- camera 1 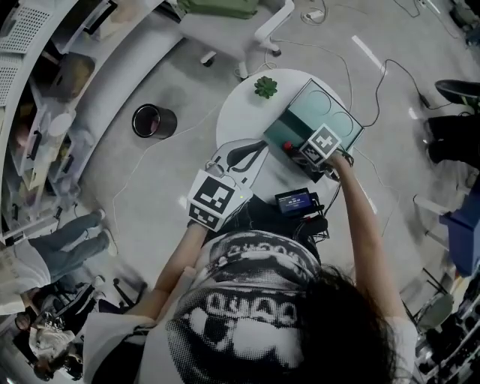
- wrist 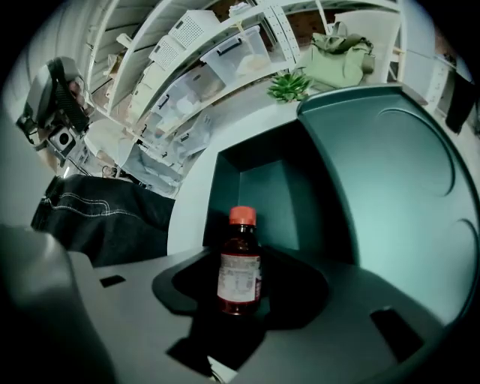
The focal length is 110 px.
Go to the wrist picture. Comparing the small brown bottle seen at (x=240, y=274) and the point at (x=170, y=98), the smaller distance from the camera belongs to the small brown bottle seen at (x=240, y=274).
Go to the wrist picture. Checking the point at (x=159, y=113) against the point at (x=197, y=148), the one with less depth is the point at (x=159, y=113).
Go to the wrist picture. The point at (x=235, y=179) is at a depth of 0.17 metres.
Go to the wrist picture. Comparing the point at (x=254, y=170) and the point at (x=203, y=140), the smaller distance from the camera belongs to the point at (x=254, y=170).
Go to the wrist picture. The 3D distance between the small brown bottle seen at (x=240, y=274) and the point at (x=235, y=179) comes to 0.12 metres.
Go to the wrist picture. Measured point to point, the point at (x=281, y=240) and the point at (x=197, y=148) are 1.53 metres apart.
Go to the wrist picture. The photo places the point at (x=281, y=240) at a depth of 0.12 metres.
